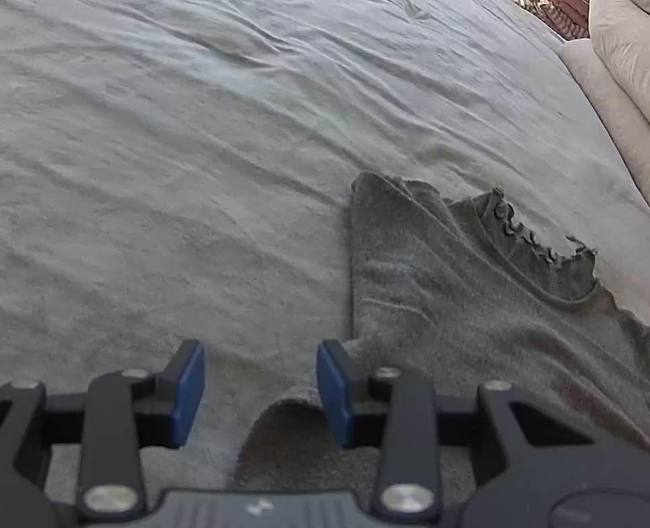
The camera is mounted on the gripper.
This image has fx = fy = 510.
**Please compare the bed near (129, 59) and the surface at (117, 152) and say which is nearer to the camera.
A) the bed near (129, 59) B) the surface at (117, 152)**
B

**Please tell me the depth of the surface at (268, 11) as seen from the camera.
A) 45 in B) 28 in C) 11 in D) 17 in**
D

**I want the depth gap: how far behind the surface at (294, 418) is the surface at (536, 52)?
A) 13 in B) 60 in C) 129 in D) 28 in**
D

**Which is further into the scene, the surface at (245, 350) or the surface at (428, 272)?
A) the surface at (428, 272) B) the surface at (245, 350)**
A

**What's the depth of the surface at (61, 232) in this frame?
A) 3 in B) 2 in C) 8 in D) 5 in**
C

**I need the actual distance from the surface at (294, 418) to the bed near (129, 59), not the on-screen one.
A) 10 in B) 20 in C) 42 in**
A

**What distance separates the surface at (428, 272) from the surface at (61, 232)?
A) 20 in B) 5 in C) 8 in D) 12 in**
C

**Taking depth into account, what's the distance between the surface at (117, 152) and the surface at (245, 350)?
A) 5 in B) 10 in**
A

